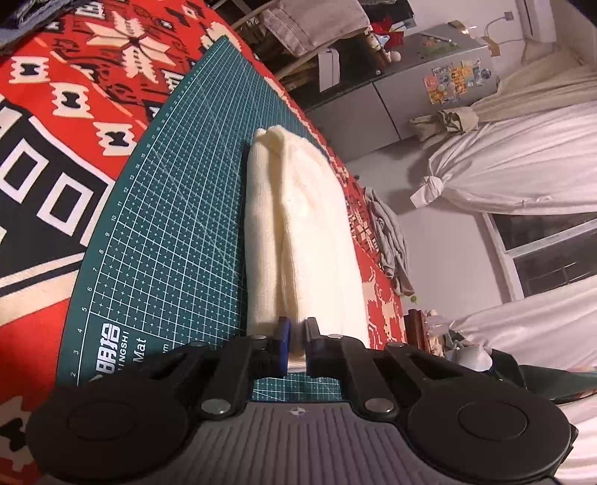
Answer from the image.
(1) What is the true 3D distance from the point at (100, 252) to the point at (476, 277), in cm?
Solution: 146.2 centimeters
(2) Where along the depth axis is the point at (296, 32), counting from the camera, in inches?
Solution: 32.9 inches
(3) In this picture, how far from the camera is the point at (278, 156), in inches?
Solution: 8.9 inches
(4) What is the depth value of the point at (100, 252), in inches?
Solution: 4.4 inches
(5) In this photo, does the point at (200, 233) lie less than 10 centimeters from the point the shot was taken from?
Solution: No
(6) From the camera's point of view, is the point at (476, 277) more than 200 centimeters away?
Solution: No
